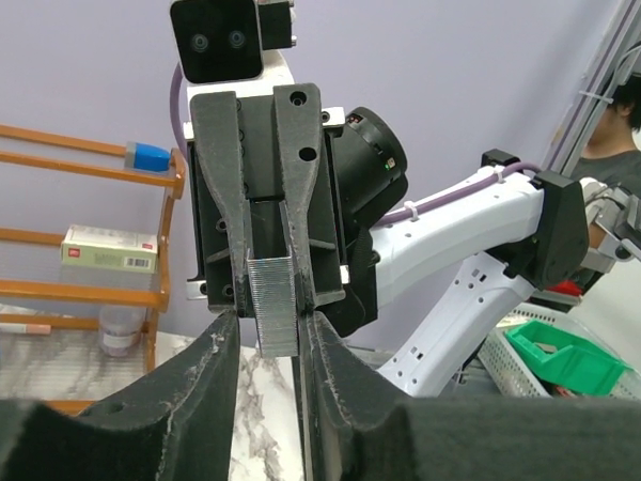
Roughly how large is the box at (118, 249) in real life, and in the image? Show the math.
Physical size ≈ 11.2 cm
Edges: (61, 244), (157, 253)
Size in the image = √((157 − 61)² + (253 − 244)²) = 96 px
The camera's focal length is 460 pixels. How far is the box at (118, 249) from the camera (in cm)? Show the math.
Depth = focal length × physical size ÷ size in the image = 460 × 11.2 ÷ 96 = 53.7 cm
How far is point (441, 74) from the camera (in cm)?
64.0
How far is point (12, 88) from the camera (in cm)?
61.1
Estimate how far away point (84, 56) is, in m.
0.605
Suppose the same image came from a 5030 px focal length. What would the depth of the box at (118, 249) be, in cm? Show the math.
Depth = focal length × physical size ÷ size in the image = 5030 × 11.2 ÷ 96 = 586.8 cm
